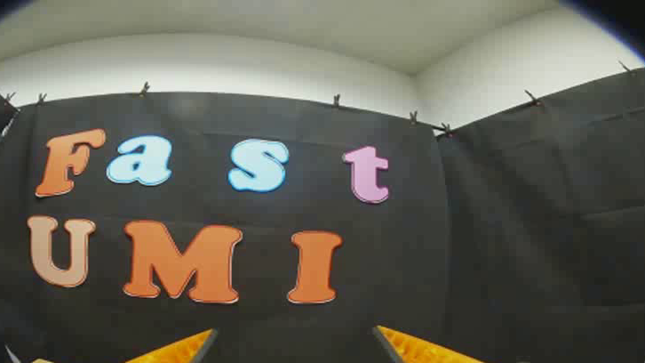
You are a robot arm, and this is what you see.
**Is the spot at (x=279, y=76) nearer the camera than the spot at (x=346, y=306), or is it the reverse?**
The spot at (x=346, y=306).

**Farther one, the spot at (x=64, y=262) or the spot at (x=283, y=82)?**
The spot at (x=283, y=82).

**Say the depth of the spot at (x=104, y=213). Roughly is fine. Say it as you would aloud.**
Sixty-six centimetres.

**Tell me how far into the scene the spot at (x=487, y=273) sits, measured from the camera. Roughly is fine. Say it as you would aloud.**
Eighty-four centimetres.

